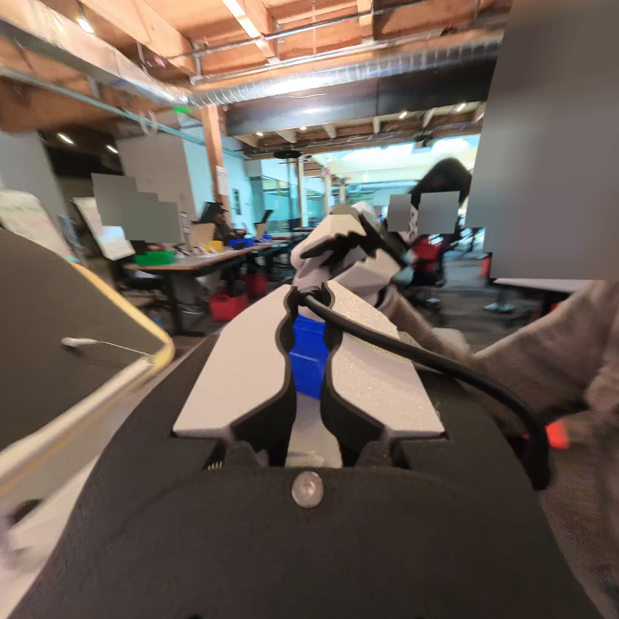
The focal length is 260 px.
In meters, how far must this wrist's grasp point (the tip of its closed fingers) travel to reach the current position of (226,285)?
3.515

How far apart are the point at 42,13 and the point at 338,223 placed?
13.140 feet

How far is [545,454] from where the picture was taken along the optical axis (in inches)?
3.07

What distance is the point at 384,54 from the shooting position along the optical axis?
298.2 cm

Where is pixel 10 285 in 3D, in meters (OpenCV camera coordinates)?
(-0.380, -0.031, 0.330)

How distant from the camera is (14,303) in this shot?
1.040 feet

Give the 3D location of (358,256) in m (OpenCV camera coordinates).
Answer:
(0.045, -0.049, 0.241)

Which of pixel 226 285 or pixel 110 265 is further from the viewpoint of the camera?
pixel 226 285

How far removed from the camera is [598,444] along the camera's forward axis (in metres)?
0.279

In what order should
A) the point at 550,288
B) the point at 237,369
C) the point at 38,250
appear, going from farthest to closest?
the point at 550,288 → the point at 38,250 → the point at 237,369

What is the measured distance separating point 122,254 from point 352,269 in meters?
1.801

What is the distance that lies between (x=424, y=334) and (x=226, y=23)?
16.075ft

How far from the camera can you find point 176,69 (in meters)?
3.866

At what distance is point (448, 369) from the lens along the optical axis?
0.257 ft

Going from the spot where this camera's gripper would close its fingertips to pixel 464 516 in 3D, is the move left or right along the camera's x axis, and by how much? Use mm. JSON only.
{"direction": "right", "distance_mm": 27}

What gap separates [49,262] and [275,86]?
4.120 m

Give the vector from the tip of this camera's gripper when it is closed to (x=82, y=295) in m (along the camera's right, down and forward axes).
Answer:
(-0.336, -0.009, 0.241)

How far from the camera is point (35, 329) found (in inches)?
12.30

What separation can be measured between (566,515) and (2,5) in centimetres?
412.3

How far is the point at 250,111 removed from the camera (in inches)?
162.63

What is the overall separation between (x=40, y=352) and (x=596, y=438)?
2.064 ft

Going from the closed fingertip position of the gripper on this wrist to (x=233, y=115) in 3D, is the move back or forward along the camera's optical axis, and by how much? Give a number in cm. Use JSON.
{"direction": "forward", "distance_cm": 408.5}

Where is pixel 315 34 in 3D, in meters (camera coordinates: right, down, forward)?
(0.080, -3.500, 3.299)

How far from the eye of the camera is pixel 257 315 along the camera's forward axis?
102mm

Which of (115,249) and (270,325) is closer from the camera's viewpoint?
(270,325)

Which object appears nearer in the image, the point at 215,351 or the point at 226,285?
the point at 215,351

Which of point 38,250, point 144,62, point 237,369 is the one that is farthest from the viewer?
point 144,62
